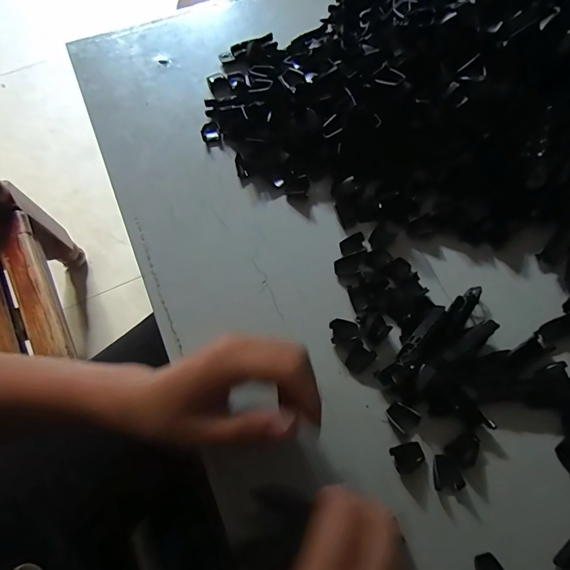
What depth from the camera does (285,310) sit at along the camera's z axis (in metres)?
0.324

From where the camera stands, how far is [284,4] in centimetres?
45.2

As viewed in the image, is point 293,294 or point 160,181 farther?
point 160,181

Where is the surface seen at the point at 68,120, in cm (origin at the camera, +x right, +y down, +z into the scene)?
(-57.7, -43.9, 103.5)

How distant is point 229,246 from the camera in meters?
0.349

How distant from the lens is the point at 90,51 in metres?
0.436

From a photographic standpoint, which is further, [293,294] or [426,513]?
[293,294]

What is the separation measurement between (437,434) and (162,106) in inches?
15.83

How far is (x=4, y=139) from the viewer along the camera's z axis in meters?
1.094

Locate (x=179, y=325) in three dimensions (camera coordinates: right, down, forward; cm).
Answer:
(-8.7, 3.4, 32.1)

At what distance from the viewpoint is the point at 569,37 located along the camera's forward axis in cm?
32.6

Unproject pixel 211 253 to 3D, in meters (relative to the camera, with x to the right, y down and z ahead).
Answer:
(-0.065, -0.028, 0.345)

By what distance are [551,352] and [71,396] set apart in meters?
0.355

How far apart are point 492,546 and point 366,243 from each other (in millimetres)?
241

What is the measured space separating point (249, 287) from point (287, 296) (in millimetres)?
34

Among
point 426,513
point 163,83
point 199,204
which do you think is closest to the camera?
point 426,513

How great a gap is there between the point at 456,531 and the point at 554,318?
0.184 m

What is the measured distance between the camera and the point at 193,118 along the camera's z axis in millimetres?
396

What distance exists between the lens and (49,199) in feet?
3.354

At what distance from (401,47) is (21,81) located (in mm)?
1335

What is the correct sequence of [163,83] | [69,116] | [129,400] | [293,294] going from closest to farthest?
1. [129,400]
2. [293,294]
3. [163,83]
4. [69,116]

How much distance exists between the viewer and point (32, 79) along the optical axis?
121.3 centimetres

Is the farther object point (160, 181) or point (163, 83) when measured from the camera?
point (163, 83)
